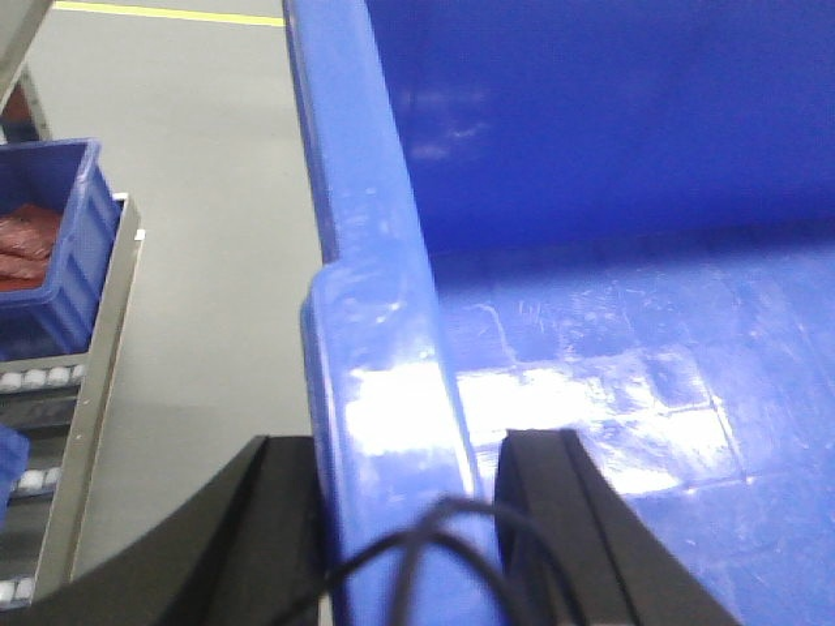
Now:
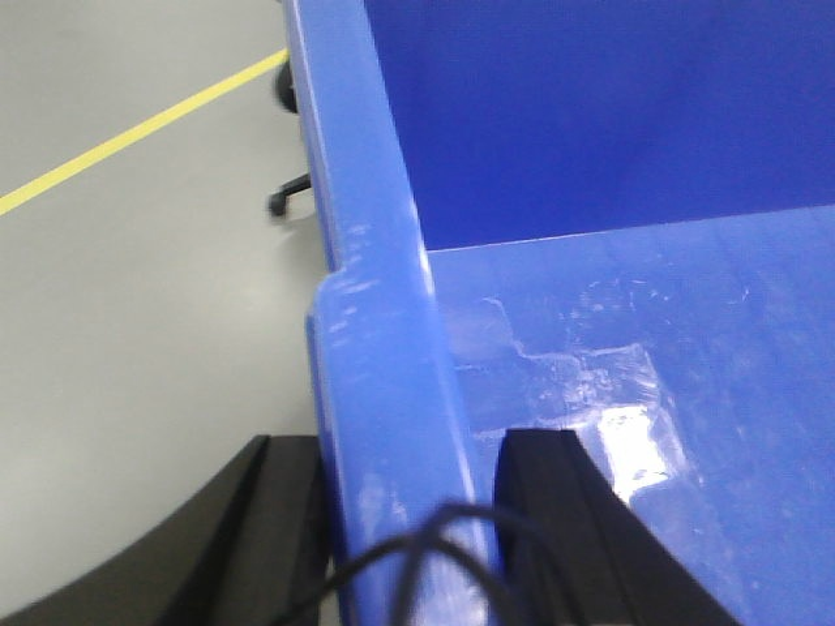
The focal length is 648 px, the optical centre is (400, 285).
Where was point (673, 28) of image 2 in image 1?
[668, 35]
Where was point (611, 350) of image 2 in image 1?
[603, 358]
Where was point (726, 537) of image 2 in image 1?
[718, 550]
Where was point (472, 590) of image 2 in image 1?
moved
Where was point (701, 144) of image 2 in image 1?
[695, 151]
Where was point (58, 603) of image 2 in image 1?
on the gripper
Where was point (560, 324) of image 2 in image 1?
[553, 331]
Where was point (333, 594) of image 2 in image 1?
on the gripper
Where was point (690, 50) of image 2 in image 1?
[685, 57]
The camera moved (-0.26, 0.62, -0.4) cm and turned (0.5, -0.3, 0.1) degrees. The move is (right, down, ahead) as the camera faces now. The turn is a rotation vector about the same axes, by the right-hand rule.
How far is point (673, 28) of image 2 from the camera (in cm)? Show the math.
In image 1: (668, 35)
Lens distortion: small
Without the rotation = (668, 35) rotated by (-0.5, 0.3, -0.1) degrees = (671, 40)
Parallax in y = 40 - 28 = 12 px
Pixels from centre = 40 - 285 = -245 px
Depth = (focal length × move down - pixels from centre × move ahead) / parallax = (648 × 0.62 - (-245) × (-0.4)) / 12 = (401.76 - 98) / 12 = 303.76 / 12 = 25.3 cm
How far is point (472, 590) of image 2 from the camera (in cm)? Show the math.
In image 1: it moved, so can't triangulate
Depth ≈ 10.7 cm
